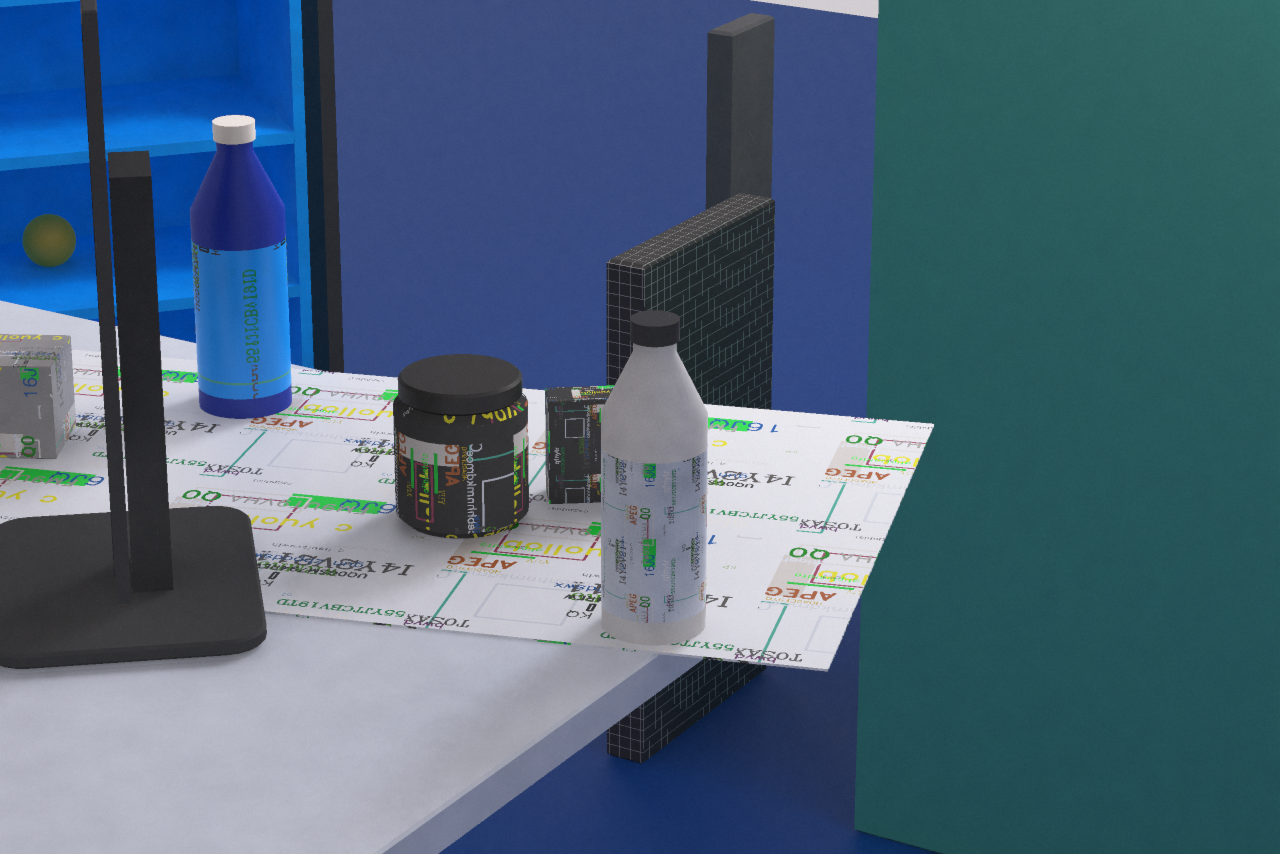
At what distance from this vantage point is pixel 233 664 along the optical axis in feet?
6.492

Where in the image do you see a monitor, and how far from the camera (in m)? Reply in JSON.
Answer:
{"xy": [73, 552], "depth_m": 2.108}

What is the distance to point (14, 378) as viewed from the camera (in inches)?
89.23

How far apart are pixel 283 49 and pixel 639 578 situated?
2130mm

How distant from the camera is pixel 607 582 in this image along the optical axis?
2.005 meters

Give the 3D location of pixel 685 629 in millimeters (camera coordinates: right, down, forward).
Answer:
(28, 124, 2005)

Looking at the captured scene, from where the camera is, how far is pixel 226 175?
2312 mm

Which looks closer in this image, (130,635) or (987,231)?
(130,635)

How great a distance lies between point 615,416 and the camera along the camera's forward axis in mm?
1963

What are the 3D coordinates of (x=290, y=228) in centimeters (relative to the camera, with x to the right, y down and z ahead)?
(-43.5, -24.7, 407.8)

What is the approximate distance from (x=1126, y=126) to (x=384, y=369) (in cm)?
201.5

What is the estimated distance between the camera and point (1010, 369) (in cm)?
331.8

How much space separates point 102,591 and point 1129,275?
4.741ft

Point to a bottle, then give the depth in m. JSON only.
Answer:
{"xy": [654, 492], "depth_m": 1.966}

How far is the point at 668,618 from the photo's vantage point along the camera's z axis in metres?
1.997

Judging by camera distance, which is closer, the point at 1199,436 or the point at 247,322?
the point at 247,322

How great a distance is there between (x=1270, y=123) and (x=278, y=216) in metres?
1.151

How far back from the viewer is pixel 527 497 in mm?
2181

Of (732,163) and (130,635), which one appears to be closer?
(130,635)
